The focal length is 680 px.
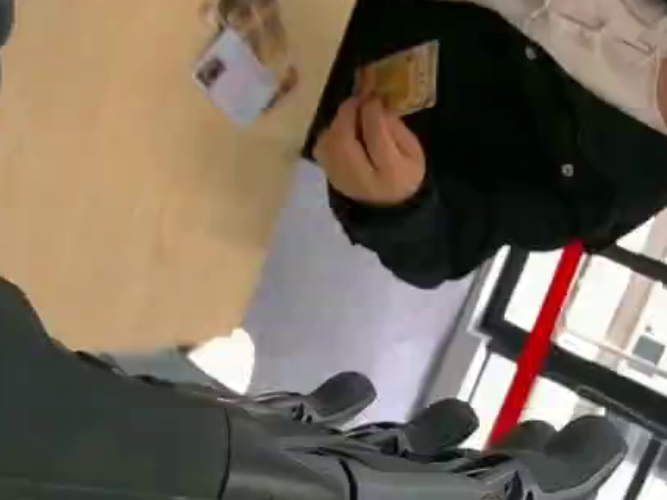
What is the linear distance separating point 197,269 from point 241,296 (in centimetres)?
7.6

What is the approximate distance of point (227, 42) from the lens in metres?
0.582

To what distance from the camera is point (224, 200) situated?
64.7cm

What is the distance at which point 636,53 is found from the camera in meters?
0.690

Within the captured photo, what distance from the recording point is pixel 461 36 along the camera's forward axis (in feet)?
2.457

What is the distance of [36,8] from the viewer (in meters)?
0.459

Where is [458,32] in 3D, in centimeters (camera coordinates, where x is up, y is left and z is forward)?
(24.5, -14.1, 74.9)

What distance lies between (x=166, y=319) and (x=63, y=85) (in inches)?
9.31

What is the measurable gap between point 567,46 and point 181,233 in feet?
1.446

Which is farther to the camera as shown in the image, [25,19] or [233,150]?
[233,150]

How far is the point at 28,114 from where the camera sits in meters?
0.482

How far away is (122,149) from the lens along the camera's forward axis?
54.6 centimetres

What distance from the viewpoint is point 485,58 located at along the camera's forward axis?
74.3 centimetres

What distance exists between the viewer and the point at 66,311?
564 mm

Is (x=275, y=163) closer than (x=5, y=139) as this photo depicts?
No

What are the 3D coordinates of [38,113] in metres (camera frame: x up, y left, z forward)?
(0.091, 0.192, 0.486)

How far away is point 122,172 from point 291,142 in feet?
0.608

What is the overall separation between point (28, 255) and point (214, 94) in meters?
0.193

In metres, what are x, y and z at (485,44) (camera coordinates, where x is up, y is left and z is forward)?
(0.229, -0.170, 0.740)

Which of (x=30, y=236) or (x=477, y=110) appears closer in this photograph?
(x=30, y=236)
